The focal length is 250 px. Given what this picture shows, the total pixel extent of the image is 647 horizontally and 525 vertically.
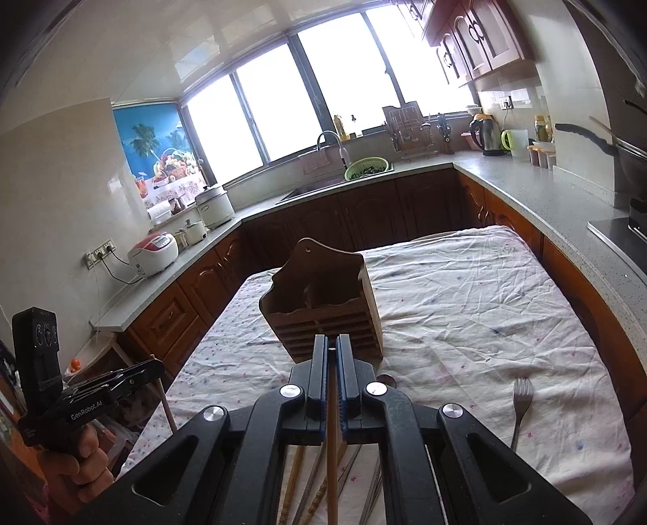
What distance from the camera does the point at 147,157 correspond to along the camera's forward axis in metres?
1.535

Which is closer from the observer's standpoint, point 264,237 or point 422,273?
point 422,273

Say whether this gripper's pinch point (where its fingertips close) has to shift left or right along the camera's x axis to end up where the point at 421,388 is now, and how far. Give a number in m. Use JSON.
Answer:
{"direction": "right", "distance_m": 0.120}

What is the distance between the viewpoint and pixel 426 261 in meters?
0.529

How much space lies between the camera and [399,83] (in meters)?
1.514

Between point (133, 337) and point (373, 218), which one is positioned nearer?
point (133, 337)

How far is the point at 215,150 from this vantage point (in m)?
2.143

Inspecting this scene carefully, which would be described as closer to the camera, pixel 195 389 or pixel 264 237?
pixel 195 389

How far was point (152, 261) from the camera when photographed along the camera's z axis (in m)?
1.151

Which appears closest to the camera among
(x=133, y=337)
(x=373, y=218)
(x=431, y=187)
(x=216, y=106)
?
(x=133, y=337)

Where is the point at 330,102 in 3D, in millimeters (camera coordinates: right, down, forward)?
(11, -1479, 1734)

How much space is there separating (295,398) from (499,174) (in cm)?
105.6

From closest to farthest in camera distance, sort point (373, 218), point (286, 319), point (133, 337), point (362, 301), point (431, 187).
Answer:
1. point (362, 301)
2. point (286, 319)
3. point (133, 337)
4. point (431, 187)
5. point (373, 218)

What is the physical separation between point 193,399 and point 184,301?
0.904m

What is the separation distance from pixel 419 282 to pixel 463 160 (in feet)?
3.466

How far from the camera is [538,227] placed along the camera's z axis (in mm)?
426

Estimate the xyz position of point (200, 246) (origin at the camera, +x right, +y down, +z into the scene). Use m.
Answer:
(-0.795, -0.193, 1.392)

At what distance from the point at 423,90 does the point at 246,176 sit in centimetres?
180.9

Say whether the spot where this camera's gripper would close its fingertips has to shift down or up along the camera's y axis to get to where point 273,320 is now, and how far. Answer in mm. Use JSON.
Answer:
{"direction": "down", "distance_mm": 25}

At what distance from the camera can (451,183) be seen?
1.207 meters

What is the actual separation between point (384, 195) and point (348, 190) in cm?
21.2

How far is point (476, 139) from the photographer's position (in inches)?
43.13

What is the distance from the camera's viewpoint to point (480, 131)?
1.057m

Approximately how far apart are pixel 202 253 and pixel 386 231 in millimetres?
1106

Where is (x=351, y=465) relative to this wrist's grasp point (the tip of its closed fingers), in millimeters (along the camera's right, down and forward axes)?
(25, 180, 96)

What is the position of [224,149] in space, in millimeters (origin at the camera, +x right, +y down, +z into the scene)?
(-1062, -1302, 2129)

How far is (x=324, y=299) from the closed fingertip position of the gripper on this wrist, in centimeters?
21.8
